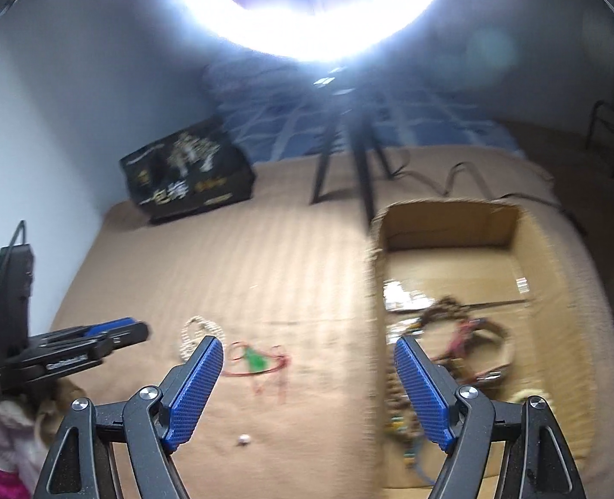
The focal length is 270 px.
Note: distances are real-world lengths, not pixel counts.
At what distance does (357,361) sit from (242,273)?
18.2 centimetres

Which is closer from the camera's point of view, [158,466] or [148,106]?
[158,466]

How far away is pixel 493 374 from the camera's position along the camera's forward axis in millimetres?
148

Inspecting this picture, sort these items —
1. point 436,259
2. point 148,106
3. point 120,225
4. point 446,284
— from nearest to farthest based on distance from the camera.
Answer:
point 446,284 < point 436,259 < point 120,225 < point 148,106

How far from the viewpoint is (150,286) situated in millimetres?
358

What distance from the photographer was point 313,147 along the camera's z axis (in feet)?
1.81

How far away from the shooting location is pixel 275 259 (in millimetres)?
329

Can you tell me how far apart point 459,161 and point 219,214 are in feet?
1.39

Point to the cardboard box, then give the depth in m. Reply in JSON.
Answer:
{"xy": [442, 223], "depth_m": 0.252}

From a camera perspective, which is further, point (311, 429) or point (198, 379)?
point (311, 429)

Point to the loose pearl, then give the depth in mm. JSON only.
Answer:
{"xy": [243, 439], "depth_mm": 186}

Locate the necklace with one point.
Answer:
[193,334]

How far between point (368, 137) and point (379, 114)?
383mm

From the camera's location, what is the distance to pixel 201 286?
32.9 centimetres

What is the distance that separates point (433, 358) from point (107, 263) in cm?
59.2

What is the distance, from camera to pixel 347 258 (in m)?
0.30

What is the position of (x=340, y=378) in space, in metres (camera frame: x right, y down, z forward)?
(0.030, 0.112, 0.210)

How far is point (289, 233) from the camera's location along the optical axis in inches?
14.00

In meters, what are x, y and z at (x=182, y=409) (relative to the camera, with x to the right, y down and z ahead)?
(-0.040, 0.050, 0.066)

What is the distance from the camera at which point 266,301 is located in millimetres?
289

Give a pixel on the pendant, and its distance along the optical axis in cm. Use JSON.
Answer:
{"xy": [256, 361], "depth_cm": 24.1}
